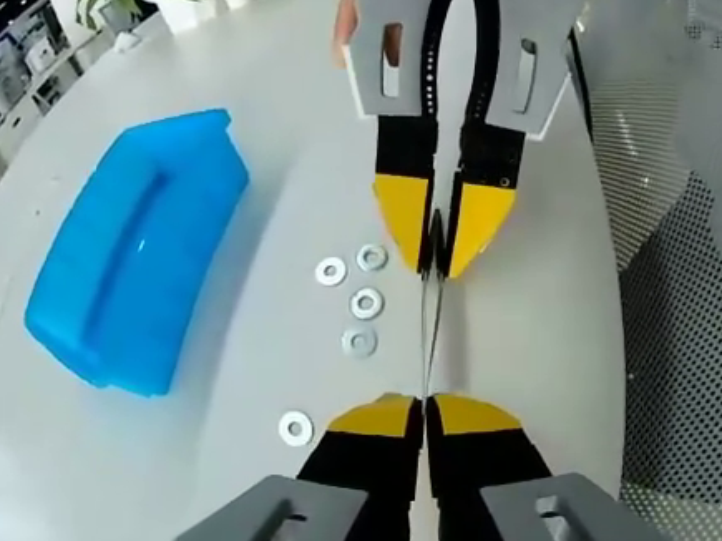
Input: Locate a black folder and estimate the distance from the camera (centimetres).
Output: No black folder in view, so I can't say.
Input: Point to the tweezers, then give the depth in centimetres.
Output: [427, 326], 15.3 centimeters
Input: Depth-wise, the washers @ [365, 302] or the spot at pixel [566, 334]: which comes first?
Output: the spot at pixel [566, 334]
